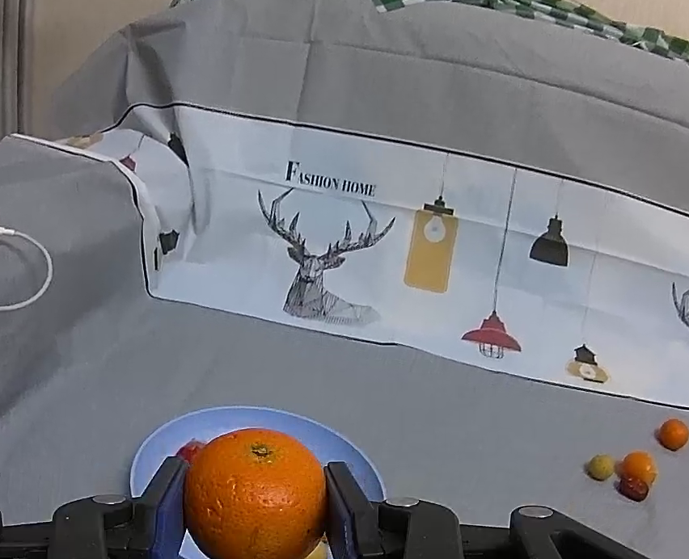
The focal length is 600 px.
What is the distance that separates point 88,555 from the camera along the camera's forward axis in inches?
2.84

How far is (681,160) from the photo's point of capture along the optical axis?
78.6 cm

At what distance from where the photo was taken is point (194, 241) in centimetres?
81.9

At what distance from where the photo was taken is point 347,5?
0.834m

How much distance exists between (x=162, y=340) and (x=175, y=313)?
0.067m

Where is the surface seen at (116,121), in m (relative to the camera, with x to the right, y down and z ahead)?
(-0.360, -0.262, 0.906)

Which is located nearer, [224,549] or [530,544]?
[530,544]

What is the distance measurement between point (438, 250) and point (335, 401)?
310 mm

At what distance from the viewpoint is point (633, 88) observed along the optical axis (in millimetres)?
789

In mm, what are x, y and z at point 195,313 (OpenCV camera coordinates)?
(-183, 40, 731)

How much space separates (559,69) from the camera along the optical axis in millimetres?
800

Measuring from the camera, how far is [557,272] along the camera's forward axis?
818 millimetres

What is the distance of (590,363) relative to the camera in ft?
2.502

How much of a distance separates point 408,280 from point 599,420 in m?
0.316

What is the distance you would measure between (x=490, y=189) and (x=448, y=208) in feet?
0.218

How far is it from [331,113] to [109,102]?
363 millimetres

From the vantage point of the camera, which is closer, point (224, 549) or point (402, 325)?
point (224, 549)

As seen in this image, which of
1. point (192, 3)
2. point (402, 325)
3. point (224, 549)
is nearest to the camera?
point (224, 549)

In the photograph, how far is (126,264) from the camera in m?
0.680

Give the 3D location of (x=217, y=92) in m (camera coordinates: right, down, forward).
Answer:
(-0.176, -0.273, 0.834)

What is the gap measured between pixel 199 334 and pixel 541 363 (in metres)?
0.433

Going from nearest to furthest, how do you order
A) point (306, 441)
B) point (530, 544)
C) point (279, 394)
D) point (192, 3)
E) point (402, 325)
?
1. point (530, 544)
2. point (306, 441)
3. point (279, 394)
4. point (402, 325)
5. point (192, 3)

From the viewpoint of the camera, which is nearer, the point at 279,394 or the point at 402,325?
the point at 279,394
